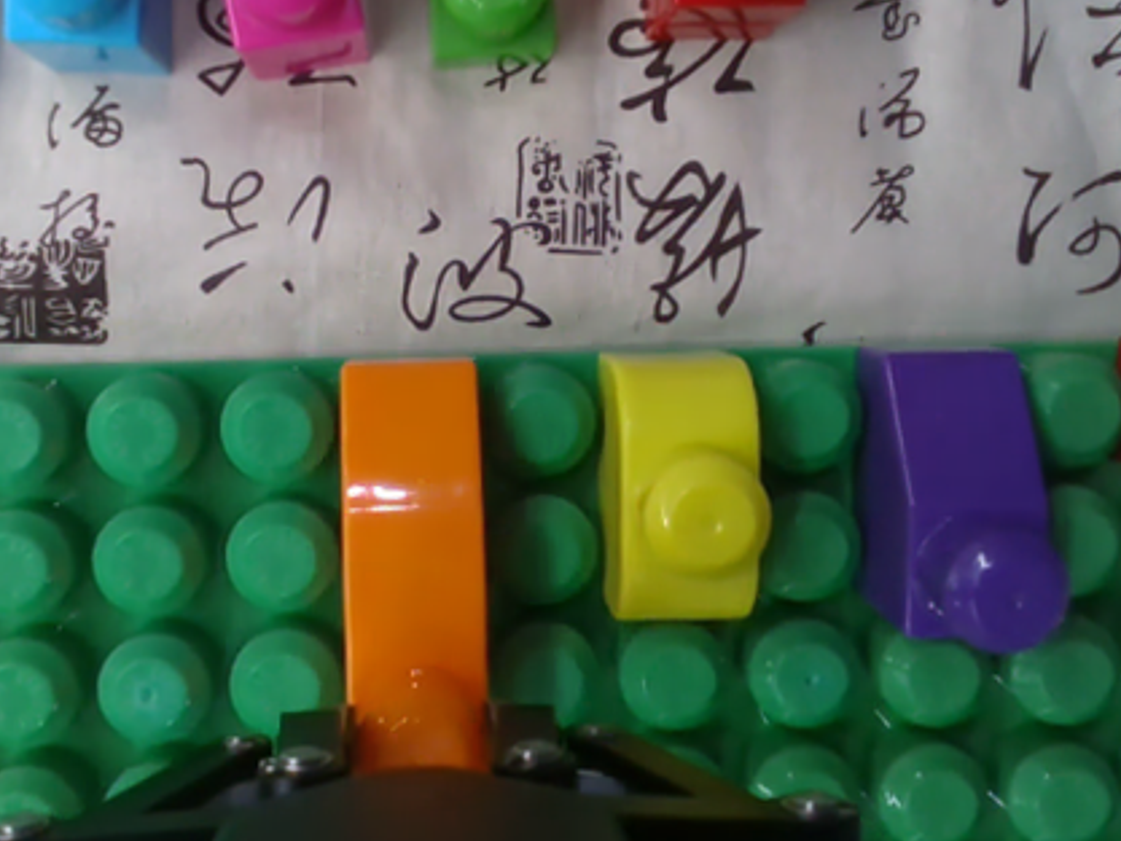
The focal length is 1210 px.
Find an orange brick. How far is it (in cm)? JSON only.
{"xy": [409, 401], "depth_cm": 27.6}
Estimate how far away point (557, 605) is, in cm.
29.9
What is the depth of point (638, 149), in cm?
32.2
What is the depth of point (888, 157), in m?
0.322
